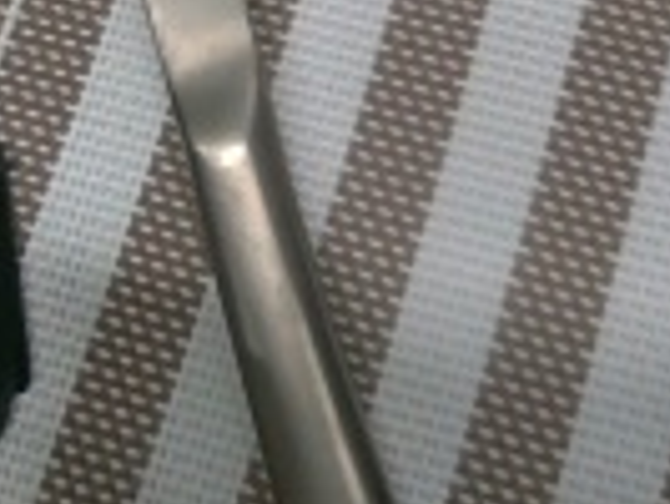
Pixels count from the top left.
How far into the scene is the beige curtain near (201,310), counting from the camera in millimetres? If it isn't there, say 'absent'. absent
Where in the image can you see the knife? If it isn't there, say 'absent'. (224,118)
